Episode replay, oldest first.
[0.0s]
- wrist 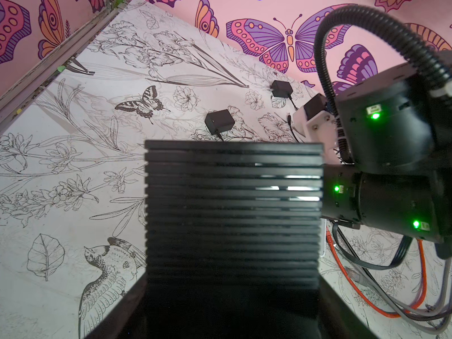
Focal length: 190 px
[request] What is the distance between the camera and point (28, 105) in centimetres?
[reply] 28.7 cm
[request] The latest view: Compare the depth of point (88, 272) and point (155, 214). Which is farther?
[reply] point (88, 272)
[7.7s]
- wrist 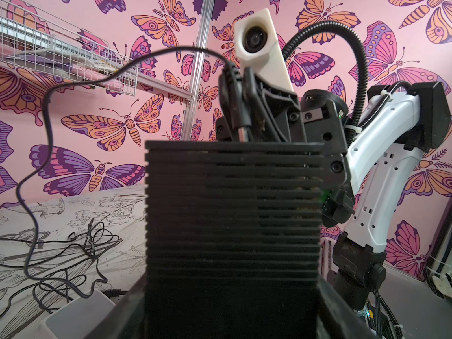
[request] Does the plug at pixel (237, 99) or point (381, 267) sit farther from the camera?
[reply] point (381, 267)
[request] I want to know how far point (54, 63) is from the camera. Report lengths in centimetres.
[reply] 37.5 cm
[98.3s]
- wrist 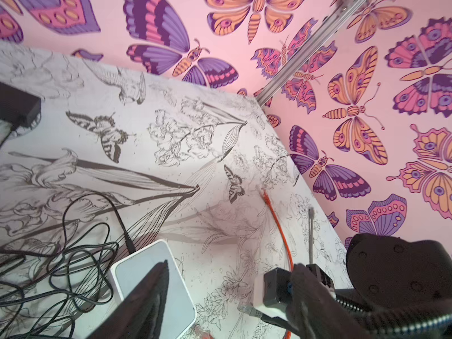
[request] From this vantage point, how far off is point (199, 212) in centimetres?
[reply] 34.3 cm
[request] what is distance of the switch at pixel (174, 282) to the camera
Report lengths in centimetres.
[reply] 24.5 cm
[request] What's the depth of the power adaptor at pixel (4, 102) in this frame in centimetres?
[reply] 22.0 cm
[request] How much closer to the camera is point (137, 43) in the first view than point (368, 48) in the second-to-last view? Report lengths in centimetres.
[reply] 19.5 cm
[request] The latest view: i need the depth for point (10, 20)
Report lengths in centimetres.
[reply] 27.3 cm
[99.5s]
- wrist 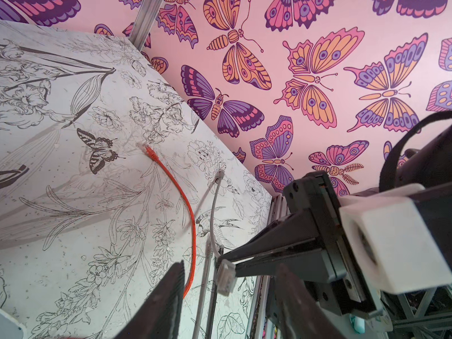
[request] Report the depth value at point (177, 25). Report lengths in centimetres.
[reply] 60.8 cm
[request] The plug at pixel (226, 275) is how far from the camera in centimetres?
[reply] 13.9 cm
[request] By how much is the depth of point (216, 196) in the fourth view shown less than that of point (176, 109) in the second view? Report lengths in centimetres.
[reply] 40.9 cm
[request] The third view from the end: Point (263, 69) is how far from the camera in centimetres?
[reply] 16.4 cm
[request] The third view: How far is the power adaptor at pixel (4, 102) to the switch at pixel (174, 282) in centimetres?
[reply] 27.9 cm
